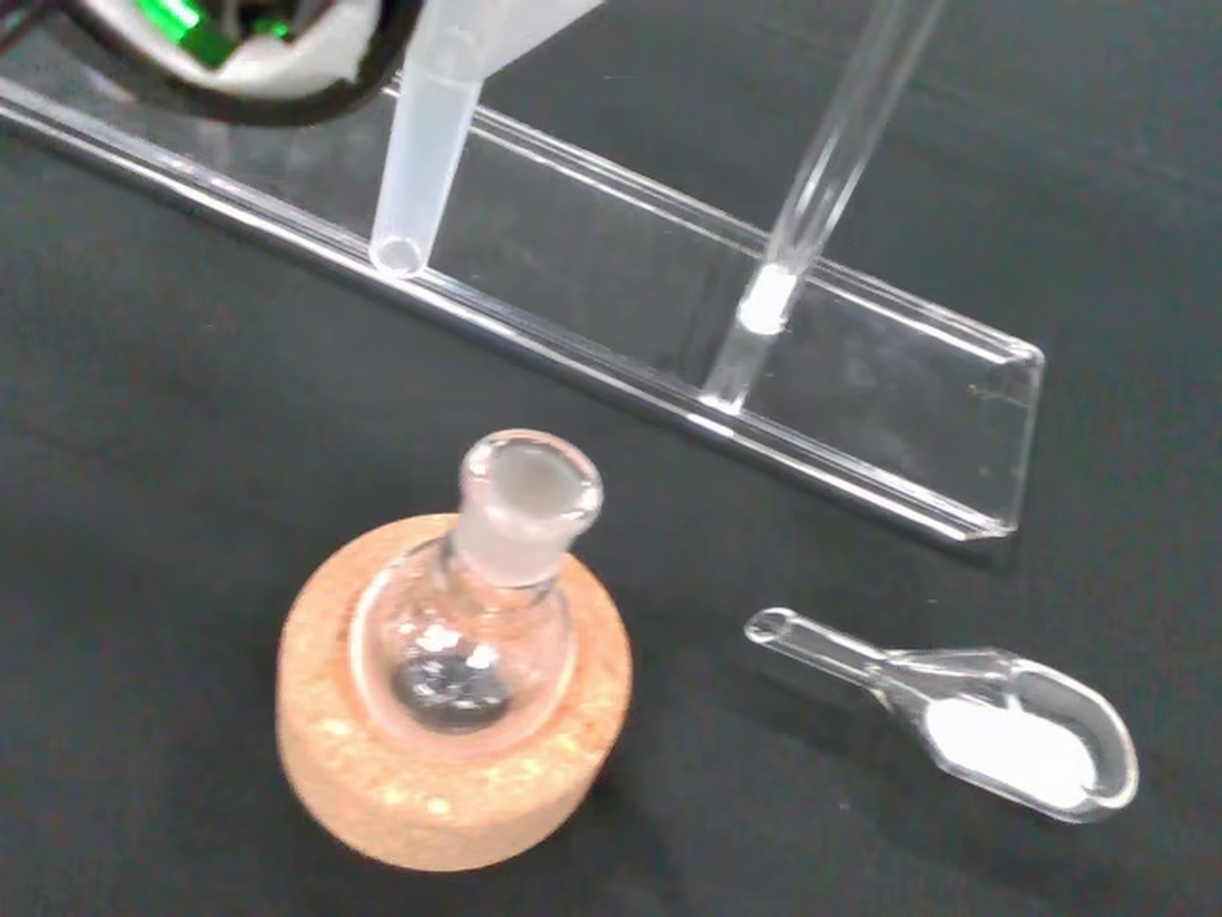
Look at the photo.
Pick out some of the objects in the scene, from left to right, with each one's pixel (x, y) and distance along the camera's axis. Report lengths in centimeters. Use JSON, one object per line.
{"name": "glass round-bottom flask", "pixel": [463, 644], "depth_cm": 24.3}
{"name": "clear acrylic stand", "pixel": [915, 411], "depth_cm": 38.9}
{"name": "glass weighing scoop", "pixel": [1003, 723], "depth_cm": 30.7}
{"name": "white powder", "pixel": [1037, 757], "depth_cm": 30.8}

